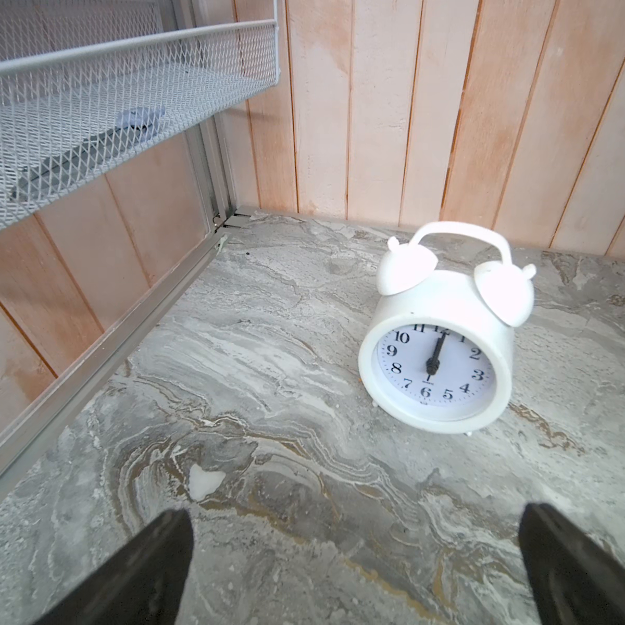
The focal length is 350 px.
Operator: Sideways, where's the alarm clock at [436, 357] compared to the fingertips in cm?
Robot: Best guess: 4.4 centimeters to the right.
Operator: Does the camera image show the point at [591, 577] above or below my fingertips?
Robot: The point at [591, 577] appears below the fingertips in the camera image.
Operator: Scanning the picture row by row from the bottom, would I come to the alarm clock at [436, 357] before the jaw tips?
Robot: No.
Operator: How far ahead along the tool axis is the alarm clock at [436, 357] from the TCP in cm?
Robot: The alarm clock at [436, 357]: 10.1 centimeters.
